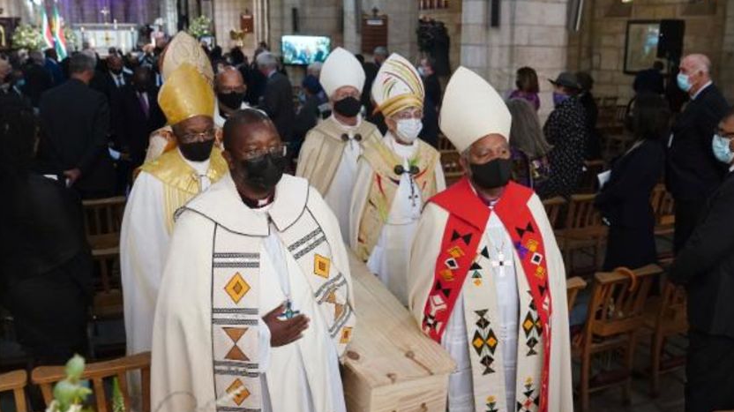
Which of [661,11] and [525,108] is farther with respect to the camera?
[661,11]

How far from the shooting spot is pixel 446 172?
23.5 feet

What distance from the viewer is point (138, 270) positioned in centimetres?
367

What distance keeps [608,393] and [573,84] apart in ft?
10.6

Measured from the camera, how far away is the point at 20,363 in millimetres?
5116

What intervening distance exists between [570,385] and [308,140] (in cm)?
293

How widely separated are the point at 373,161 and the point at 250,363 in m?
2.20

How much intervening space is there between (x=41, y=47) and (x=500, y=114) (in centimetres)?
1977

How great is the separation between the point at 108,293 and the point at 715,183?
4486 mm

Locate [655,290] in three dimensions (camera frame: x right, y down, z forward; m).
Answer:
(2.15, 0.63, 5.30)

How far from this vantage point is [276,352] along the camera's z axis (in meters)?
2.77

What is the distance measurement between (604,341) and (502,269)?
193 centimetres

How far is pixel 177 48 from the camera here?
4.93 metres

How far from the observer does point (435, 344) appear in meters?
3.02

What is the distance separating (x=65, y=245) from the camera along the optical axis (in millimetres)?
3509

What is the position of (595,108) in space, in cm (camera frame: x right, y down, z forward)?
(279, -119, 877)

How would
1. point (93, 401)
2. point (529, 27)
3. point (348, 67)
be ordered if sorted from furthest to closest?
1. point (529, 27)
2. point (348, 67)
3. point (93, 401)

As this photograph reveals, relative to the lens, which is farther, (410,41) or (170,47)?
(410,41)

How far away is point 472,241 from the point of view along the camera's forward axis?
313cm

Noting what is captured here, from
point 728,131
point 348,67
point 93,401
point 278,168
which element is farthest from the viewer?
point 348,67

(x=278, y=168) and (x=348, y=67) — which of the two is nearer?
(x=278, y=168)

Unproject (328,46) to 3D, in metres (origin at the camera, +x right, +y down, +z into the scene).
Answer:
(-0.84, -3.54, 16.20)

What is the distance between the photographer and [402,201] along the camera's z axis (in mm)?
4652
